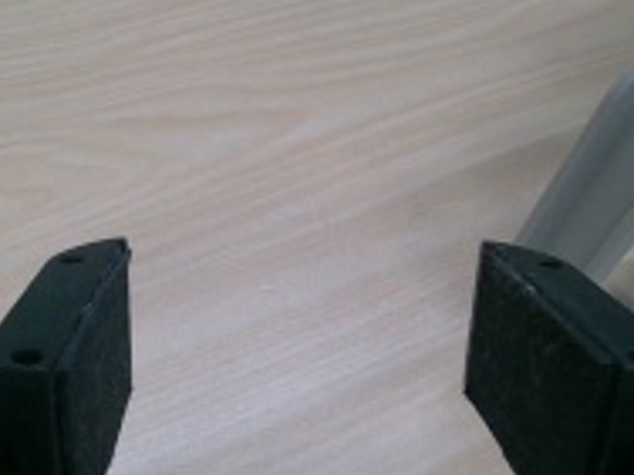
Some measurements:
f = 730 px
Comparing how far point (585, 328) and point (558, 58) are from the camera, the nearer is point (585, 328).
The distance from point (177, 79) to point (558, 58) is 0.164 meters.
Out of point (187, 116) and point (268, 466), closest to the camera is point (268, 466).
